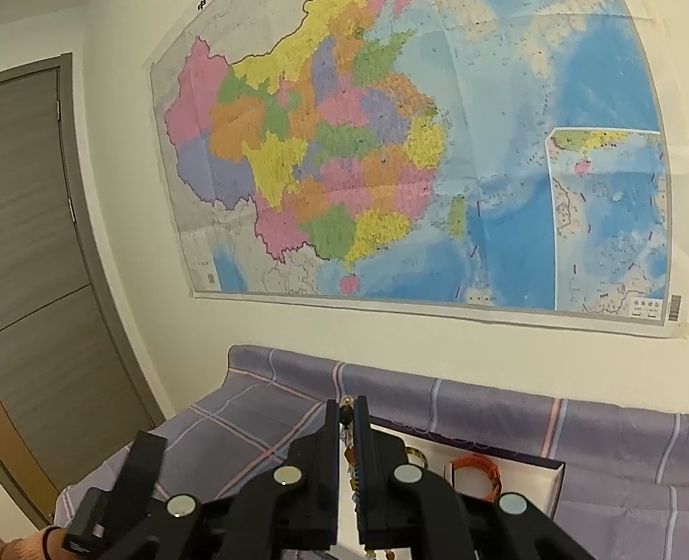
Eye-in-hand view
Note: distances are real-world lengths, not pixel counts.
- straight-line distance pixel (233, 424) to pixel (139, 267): 32.2 inches
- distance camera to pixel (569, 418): 12.2 inches
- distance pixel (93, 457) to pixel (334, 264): 59.1 inches
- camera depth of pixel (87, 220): 44.8 inches
